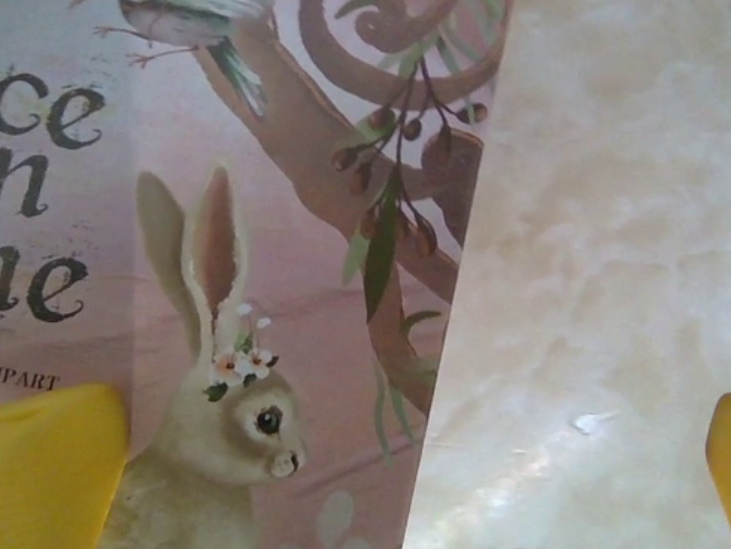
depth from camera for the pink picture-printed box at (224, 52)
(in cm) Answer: about 10.0 cm
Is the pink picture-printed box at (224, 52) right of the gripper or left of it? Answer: left
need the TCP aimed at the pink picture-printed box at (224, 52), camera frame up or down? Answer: up
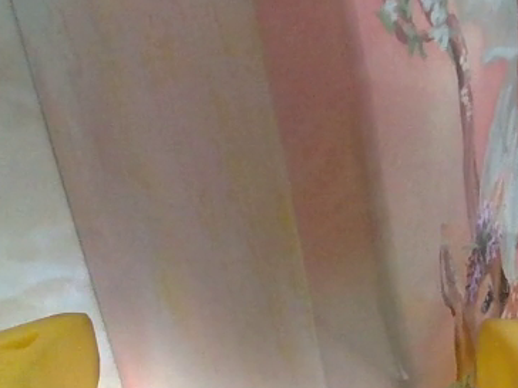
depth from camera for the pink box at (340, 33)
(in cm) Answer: about 6.2 cm
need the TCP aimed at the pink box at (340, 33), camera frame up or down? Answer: up
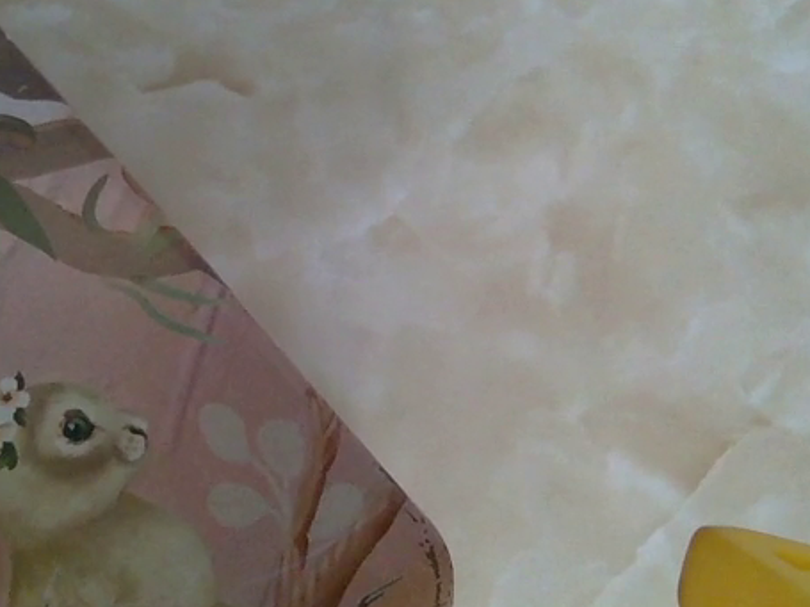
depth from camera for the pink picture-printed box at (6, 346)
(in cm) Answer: about 9.3 cm
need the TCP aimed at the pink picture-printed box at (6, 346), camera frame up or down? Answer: up
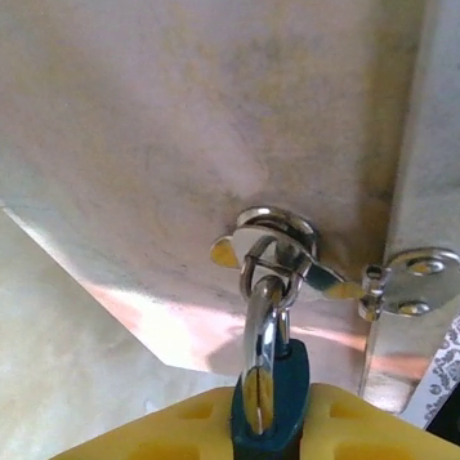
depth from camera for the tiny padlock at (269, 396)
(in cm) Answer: about 6.9 cm
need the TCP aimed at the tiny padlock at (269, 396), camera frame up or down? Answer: up
